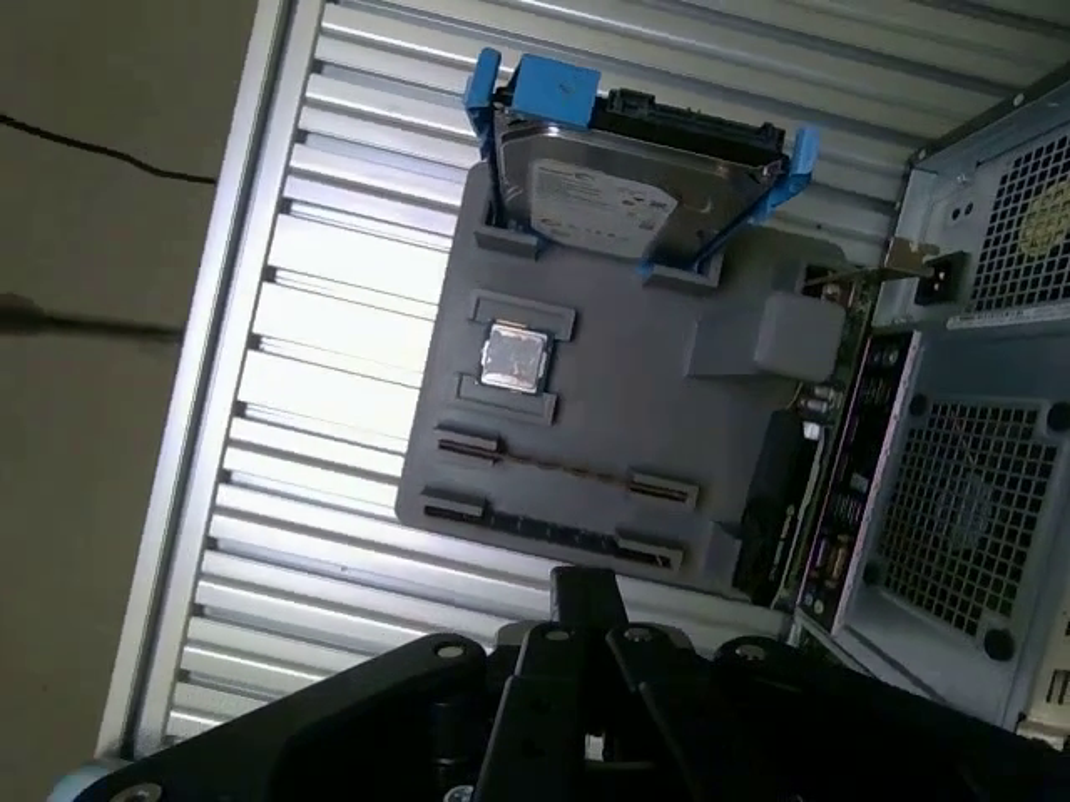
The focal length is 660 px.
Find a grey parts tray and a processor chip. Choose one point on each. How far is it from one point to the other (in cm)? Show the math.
Grey parts tray: at (574, 441), depth ≈ 36.7 cm
Processor chip: at (514, 355), depth ≈ 35.4 cm
Gap in the image plane ≈ 5.7 cm
Depth gap = 36.7 - 35.4 = 1.3 cm
Straight-line distance = √(gap in the image plane² + depth gap²) = √(5.7² + 1.3²) = 5.8 cm
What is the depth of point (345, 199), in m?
0.369
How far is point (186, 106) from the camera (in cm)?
111.2
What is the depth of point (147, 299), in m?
1.111
